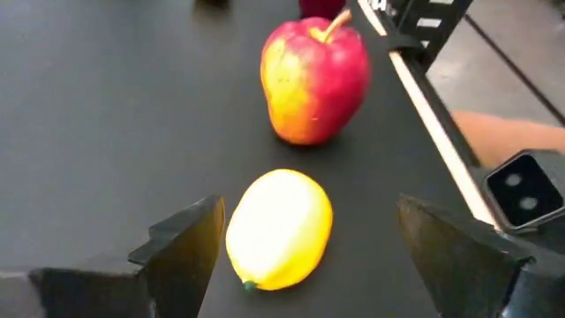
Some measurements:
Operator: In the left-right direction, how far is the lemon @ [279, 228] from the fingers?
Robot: left by 13 millimeters
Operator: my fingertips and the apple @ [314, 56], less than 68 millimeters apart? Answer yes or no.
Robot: no
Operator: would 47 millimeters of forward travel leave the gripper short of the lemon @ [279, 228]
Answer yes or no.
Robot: no
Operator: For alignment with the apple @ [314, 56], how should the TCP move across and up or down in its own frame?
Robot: right by 7 millimeters / up by 56 millimeters
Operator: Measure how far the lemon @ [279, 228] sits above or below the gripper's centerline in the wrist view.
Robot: down by 23 millimeters
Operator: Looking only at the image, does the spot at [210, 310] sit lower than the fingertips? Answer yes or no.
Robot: yes
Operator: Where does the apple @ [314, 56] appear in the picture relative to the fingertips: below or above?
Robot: above
